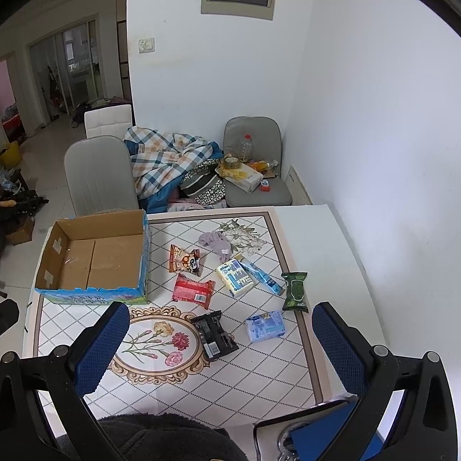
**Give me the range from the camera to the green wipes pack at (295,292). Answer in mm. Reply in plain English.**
Seen from the camera, the green wipes pack at (295,292) lies at a depth of 548 mm.

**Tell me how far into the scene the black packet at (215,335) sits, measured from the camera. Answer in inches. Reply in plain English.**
Relative to the camera, the black packet at (215,335) sits at a depth of 19.6 in.

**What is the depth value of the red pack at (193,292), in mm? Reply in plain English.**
Along the camera's viewing axis, the red pack at (193,292) is 551 mm out.

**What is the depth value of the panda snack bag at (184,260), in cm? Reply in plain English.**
The camera sees the panda snack bag at (184,260) at a depth of 59.1 cm.

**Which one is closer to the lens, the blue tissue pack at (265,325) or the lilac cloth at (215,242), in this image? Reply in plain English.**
Comparing how far the blue tissue pack at (265,325) and the lilac cloth at (215,242) are from the camera, the nearer is the blue tissue pack.

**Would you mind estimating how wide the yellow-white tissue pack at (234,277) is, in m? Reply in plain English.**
In reality, the yellow-white tissue pack at (234,277) is 0.065 m wide.

